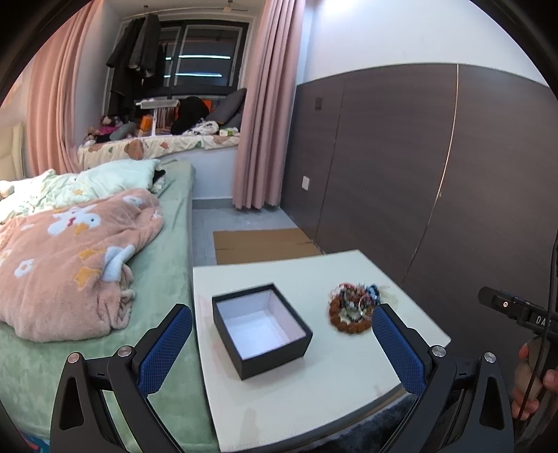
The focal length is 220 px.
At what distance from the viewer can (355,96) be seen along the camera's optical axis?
95.0 cm

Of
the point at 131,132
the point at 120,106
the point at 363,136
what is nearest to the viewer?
the point at 363,136

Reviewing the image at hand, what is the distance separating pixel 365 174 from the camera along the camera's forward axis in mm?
996

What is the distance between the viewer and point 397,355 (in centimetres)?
7.2

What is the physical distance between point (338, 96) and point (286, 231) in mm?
1062

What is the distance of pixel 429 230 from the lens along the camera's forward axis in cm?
68.4

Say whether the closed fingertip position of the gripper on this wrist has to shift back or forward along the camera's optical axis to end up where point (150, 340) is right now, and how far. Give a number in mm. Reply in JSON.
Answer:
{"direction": "back", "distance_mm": 61}

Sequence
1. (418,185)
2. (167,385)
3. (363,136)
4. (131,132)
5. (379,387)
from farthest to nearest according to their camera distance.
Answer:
(131,132) → (363,136) → (418,185) → (379,387) → (167,385)

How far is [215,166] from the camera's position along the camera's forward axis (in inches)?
67.27

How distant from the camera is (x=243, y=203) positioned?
5.985 ft

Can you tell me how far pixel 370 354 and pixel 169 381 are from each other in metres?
0.31

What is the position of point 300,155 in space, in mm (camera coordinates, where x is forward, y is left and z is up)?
(1612, -160, 696)

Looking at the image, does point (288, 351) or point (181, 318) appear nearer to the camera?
point (181, 318)

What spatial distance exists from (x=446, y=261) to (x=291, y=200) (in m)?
1.39

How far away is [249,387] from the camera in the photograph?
23.6 centimetres

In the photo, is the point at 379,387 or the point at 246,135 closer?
the point at 379,387

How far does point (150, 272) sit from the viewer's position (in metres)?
0.41

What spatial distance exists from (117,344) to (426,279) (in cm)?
95.6

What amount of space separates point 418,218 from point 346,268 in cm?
46.9

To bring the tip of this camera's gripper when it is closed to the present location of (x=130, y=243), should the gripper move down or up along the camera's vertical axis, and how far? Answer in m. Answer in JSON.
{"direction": "up", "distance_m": 0.032}

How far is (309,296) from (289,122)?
5.488ft

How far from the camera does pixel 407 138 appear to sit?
0.71 m

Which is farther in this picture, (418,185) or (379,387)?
(418,185)

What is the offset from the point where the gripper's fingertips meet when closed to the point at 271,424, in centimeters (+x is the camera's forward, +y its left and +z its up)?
(6.1, 1.1, -18.6)

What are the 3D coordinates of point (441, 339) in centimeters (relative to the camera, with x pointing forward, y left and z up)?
(31.2, -32.6, -19.7)

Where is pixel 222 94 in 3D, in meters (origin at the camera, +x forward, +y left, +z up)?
(2.135, 0.719, 1.828)

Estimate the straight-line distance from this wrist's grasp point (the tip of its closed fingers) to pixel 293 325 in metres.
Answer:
0.20
